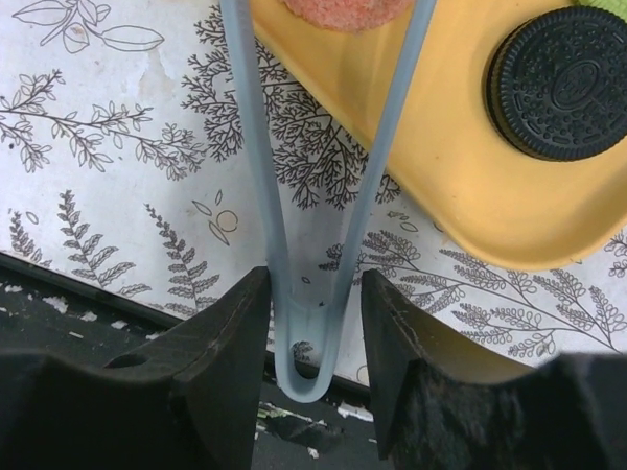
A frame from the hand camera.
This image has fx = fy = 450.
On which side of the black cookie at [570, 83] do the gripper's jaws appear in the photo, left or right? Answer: left
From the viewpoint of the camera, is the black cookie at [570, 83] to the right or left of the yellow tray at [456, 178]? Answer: right
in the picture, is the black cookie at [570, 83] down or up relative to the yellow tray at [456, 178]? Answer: up
